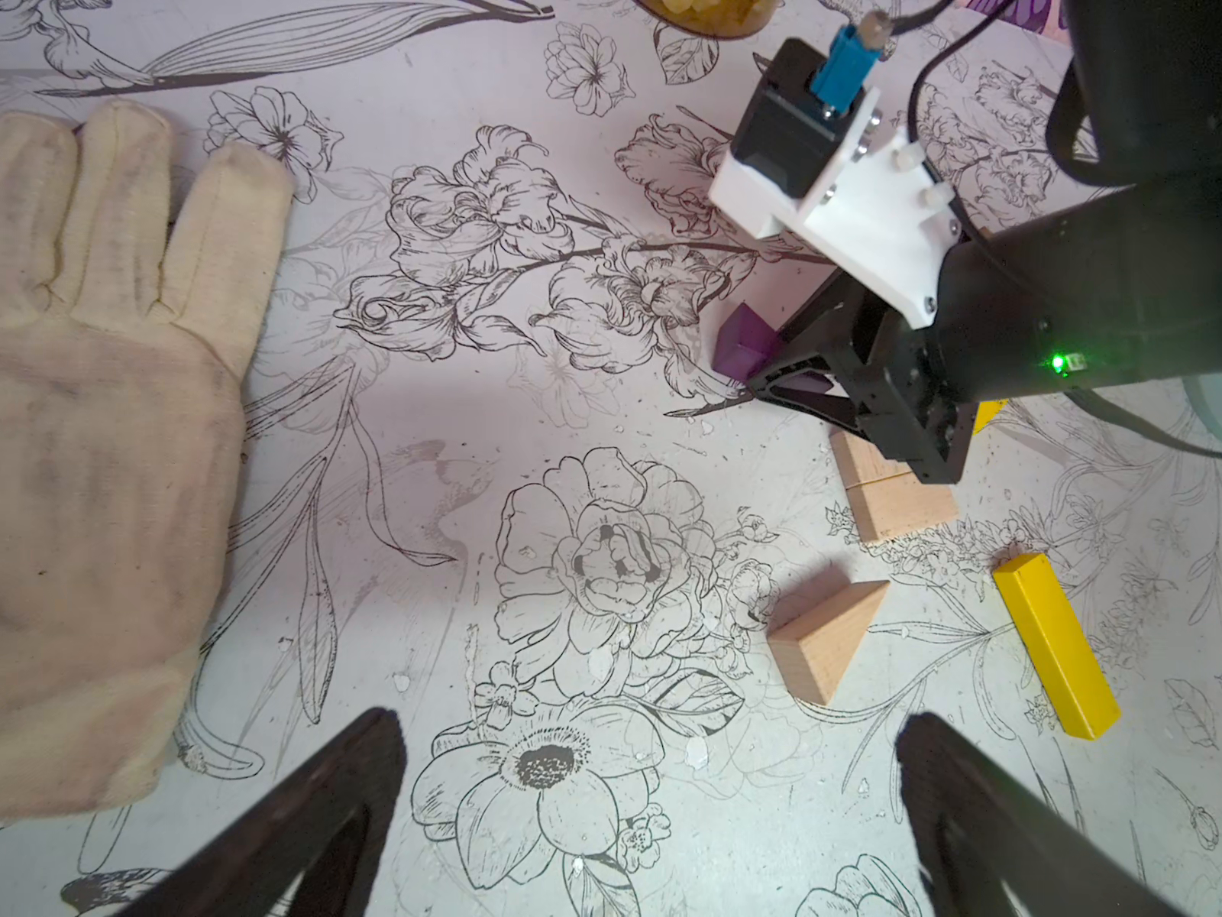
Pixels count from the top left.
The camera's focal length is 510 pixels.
The short yellow bar at (1037, 603) is approximately 3.3 cm in width.
As far as I can tell, the short yellow bar at (1037, 603) is 29.0 cm from the camera.
